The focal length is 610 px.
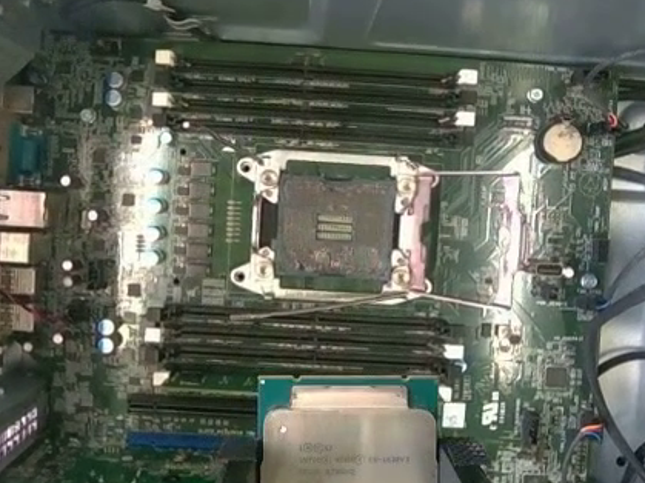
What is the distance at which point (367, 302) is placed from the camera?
318 millimetres

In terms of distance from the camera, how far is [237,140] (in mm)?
313

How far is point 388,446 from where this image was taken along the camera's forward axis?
0.481 ft

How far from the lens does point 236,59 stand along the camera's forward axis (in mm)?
311

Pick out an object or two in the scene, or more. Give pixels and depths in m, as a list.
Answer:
- open socket (336, 223): 0.315 m

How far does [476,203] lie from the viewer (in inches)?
12.58

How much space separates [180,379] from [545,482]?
202 millimetres

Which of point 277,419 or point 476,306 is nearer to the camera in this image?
point 277,419

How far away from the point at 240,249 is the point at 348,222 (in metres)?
0.058

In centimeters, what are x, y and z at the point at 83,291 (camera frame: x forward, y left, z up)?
(31.4, 12.4, -2.6)

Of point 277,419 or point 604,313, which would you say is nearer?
point 277,419

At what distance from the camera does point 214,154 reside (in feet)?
1.026

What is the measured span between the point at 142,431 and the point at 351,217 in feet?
0.515

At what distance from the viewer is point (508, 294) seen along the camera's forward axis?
323 millimetres

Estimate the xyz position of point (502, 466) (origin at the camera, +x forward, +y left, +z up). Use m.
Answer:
(0.327, -0.096, -0.120)

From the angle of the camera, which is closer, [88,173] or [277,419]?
[277,419]

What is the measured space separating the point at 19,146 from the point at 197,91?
0.093 metres

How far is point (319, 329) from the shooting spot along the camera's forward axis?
318mm
